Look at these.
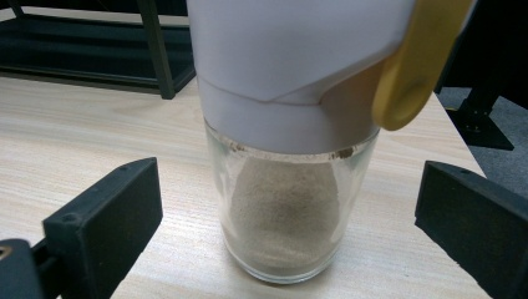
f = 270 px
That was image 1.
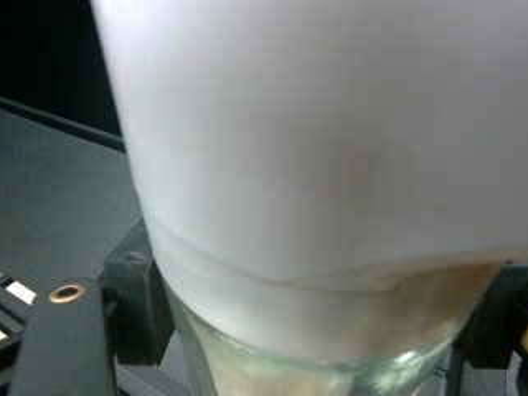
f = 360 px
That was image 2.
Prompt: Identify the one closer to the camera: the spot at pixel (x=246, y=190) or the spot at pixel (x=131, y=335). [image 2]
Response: spot at pixel (x=246, y=190)

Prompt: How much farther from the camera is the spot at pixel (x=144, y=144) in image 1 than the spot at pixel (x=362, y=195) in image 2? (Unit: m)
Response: 0.179

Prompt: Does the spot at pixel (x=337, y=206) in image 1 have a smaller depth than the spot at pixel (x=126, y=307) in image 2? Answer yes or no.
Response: no

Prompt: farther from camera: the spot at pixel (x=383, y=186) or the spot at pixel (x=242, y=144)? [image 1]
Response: spot at pixel (x=383, y=186)

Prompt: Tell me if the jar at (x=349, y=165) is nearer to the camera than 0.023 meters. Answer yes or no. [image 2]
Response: no

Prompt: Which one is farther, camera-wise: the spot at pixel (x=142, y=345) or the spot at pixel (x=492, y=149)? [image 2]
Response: spot at pixel (x=142, y=345)

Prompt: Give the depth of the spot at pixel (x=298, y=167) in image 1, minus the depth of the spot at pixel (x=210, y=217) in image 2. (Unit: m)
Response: 0.025

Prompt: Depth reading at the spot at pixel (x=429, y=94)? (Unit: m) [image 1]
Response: 0.060

